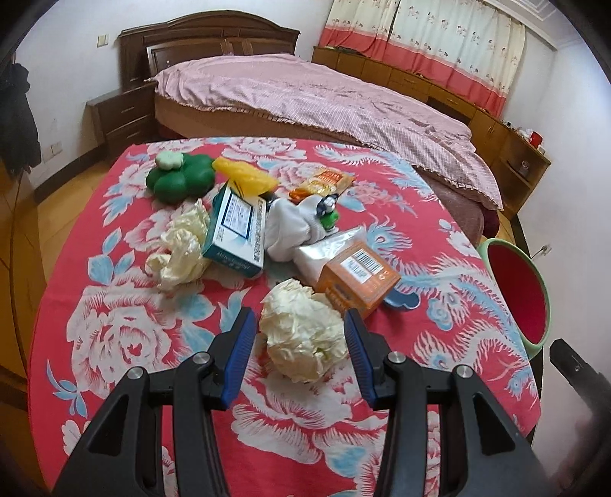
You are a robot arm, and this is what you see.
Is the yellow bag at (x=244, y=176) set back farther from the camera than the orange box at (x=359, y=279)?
yes
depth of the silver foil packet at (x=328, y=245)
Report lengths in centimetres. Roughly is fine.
20 cm
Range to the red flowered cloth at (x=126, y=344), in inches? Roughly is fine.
5 in
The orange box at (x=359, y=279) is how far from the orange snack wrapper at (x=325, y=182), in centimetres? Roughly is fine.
16 cm
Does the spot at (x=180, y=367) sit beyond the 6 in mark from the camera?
no
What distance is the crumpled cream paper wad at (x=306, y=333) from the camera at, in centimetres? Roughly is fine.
13 cm
